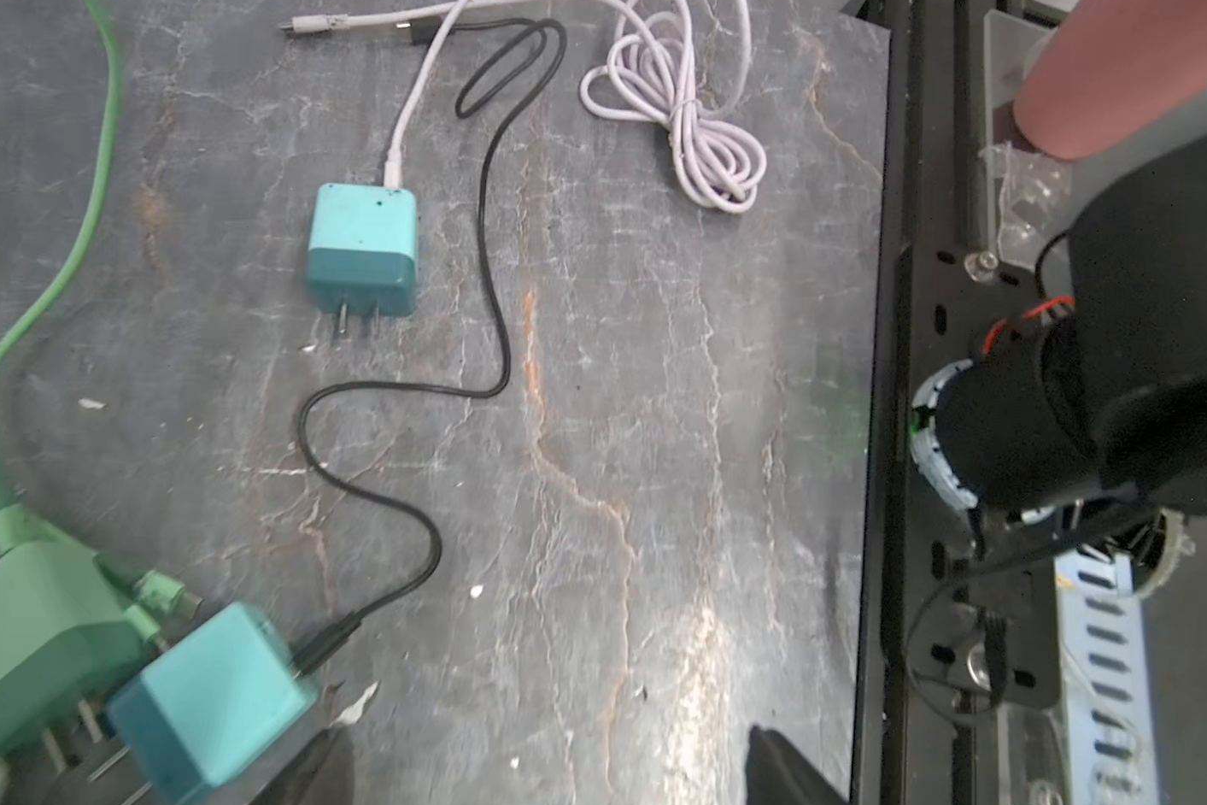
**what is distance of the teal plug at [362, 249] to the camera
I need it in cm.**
~22.7cm

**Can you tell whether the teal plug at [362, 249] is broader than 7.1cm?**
no

